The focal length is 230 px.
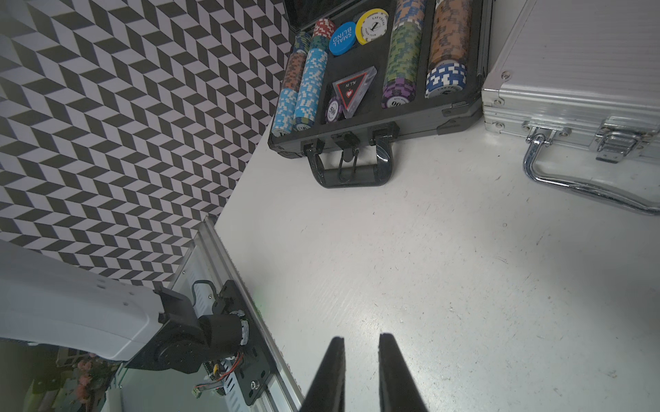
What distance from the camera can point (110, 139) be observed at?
1.275 feet

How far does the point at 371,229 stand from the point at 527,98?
0.191m

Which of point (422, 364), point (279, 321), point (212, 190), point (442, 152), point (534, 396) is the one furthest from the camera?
point (212, 190)

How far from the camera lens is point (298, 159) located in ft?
1.366

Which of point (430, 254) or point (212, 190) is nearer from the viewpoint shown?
point (430, 254)

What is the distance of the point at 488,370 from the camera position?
20.2cm

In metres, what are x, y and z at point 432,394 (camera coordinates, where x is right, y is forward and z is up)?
(0.091, 0.219, -0.163)

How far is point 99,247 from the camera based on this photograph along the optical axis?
1.499ft

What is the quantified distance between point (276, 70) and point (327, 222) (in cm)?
34.6

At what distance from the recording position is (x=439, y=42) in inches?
9.68

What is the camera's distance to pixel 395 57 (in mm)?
270

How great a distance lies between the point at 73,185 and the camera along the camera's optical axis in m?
0.390

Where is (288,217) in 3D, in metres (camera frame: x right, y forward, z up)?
(-0.081, 0.392, -0.011)

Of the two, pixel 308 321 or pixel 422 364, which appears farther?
pixel 308 321

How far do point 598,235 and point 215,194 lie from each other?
1.995 feet

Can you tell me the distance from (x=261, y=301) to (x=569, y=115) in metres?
0.416

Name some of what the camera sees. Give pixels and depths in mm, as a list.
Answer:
- chip-filled case (421, 119): 261 mm

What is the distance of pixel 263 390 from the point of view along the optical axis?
12.72 inches
